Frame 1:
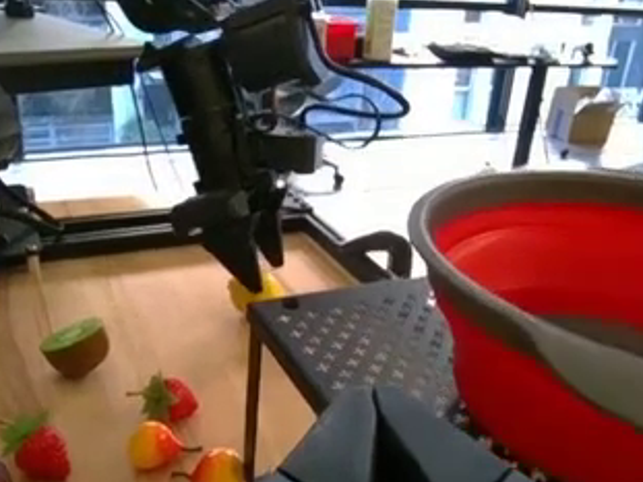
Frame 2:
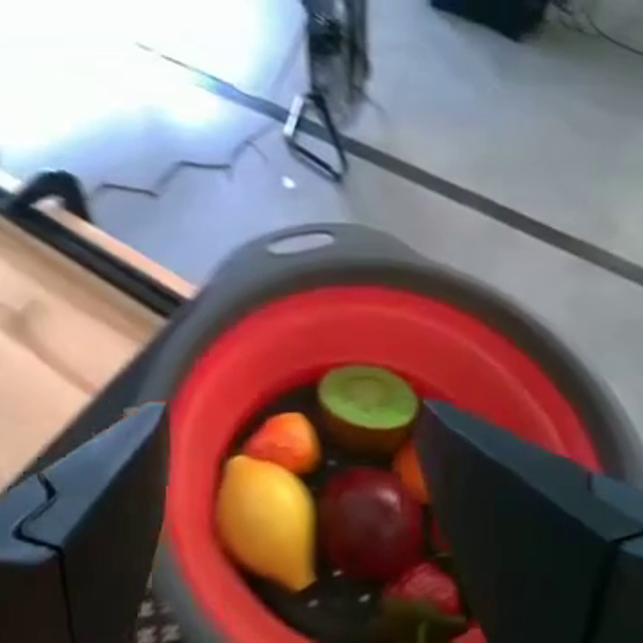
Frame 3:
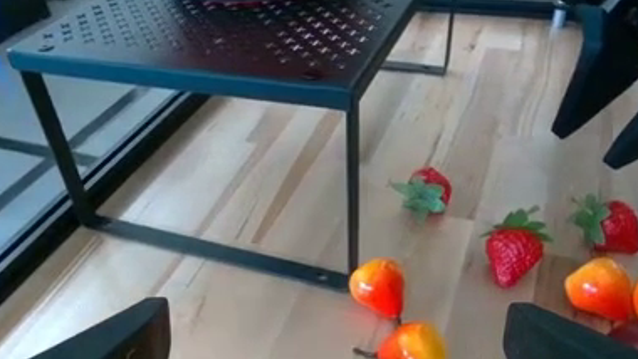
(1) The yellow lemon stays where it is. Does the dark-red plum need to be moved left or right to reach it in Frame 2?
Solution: left
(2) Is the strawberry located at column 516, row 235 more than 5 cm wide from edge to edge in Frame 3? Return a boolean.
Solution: false
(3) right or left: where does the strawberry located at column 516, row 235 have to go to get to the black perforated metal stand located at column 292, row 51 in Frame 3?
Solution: left
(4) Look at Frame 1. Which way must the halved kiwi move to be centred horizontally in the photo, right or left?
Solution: right
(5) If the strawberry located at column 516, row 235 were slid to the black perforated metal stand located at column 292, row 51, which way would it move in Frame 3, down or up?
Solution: up
